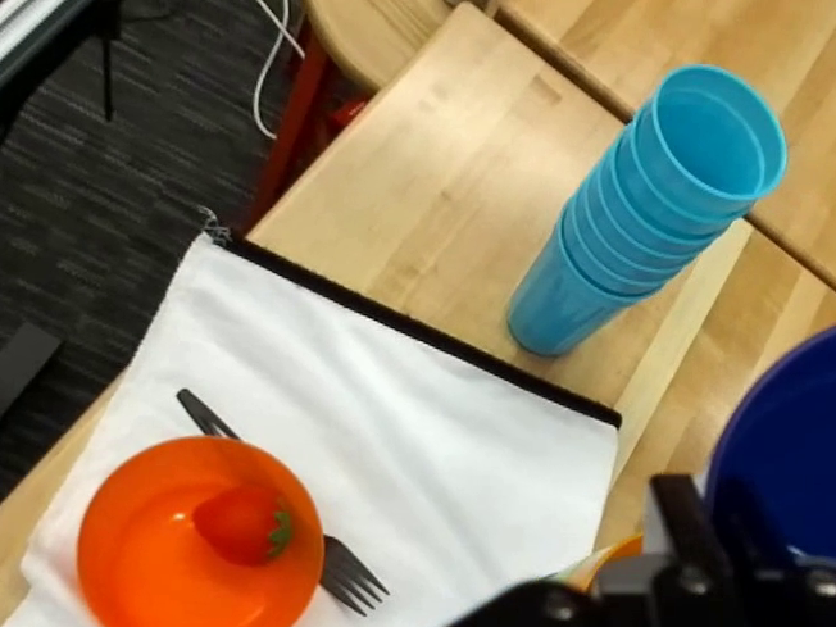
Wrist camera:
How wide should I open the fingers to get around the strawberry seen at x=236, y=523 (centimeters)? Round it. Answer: 4 centimeters or so.
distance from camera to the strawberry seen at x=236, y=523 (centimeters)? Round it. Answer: Close to 50 centimeters.
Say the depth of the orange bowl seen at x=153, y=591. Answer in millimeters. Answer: The camera is 496 millimeters from the orange bowl seen at x=153, y=591.
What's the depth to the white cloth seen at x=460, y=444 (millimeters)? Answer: Estimated at 598 millimeters.
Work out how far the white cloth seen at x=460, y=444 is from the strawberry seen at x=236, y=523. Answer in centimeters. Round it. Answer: It's about 16 centimeters.
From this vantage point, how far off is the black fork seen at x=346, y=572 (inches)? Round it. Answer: I'd say 21 inches.
